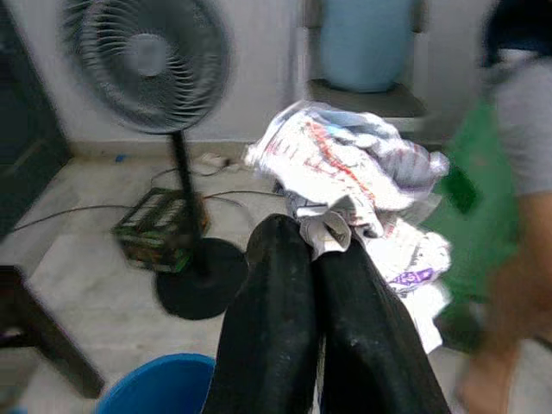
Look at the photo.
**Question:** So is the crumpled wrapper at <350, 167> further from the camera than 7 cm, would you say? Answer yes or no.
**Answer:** yes

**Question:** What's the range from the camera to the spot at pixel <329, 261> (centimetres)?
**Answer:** 6.8

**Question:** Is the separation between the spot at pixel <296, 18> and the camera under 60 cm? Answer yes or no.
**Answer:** no

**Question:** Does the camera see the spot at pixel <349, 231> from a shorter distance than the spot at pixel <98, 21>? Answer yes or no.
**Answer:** yes

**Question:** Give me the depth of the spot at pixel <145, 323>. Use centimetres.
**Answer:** 93.0

